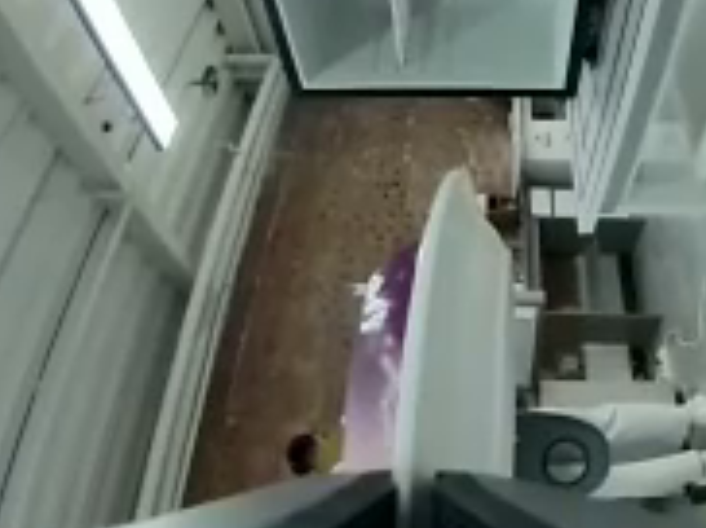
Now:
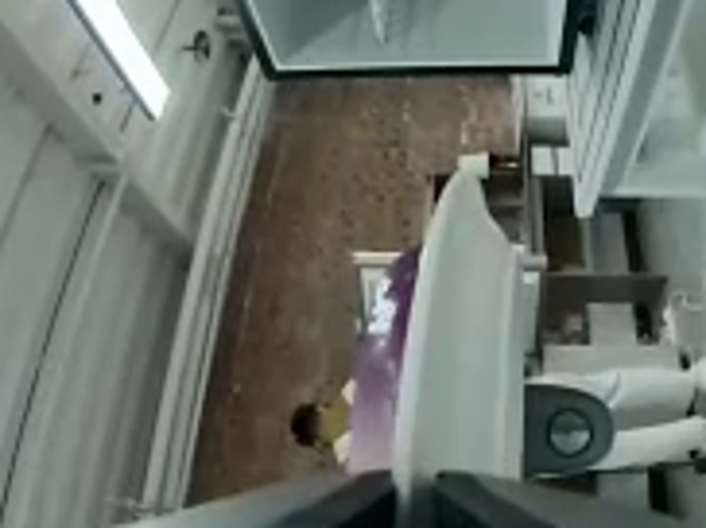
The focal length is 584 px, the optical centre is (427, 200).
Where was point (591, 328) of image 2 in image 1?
[586, 367]
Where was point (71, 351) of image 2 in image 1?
[69, 374]
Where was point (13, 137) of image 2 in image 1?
[24, 158]
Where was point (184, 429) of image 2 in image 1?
[176, 460]
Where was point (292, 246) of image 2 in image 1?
[291, 282]
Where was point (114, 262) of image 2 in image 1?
[115, 288]
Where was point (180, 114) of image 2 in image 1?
[186, 146]
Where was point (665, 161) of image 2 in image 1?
[661, 189]
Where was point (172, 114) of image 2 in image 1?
[179, 146]
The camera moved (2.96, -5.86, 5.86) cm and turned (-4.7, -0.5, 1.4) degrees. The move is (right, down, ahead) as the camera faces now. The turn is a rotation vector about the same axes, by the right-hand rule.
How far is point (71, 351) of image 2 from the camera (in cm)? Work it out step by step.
Match in image 1: (69, 374)
Lens distortion: too large to triangulate
Depth ≈ 253.0 cm
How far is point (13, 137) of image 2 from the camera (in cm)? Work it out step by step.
Match in image 1: (24, 158)
Lens distortion: too large to triangulate
Depth ≈ 223.8 cm
